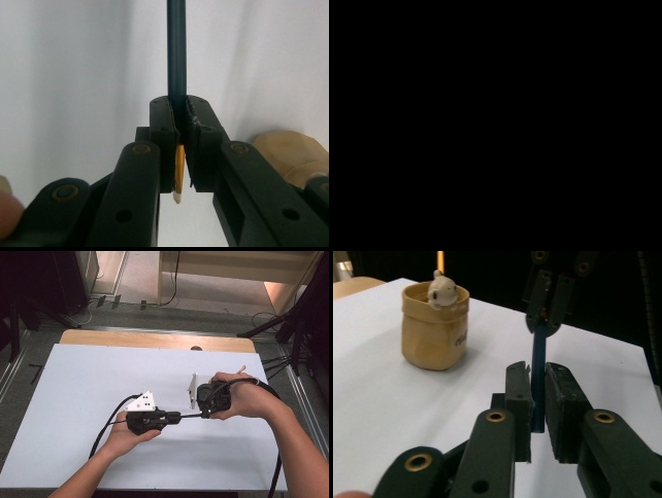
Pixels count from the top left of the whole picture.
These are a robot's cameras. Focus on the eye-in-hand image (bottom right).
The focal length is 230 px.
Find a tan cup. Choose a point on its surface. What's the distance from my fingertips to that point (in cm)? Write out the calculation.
Where the fingertips would meet: pixel (532, 393), depth ≈ 11.4 cm
Tan cup: pixel (435, 331), depth ≈ 23.7 cm
Ahead = object depth - fingertip depth = 23.7 - 11.4 = 12.3 cm
Right of the fingertips ≈ -9.0 cm
Down from the fingertips ≈ -5.6 cm
Distance = sqrt(ahead^2 + right^2 + down^2) = sqrt(12.3^2 + (-9.0)^2 + (-5.6)^2) = 16.2 cm
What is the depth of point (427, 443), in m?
0.193
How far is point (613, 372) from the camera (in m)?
0.332
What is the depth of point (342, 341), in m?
0.279
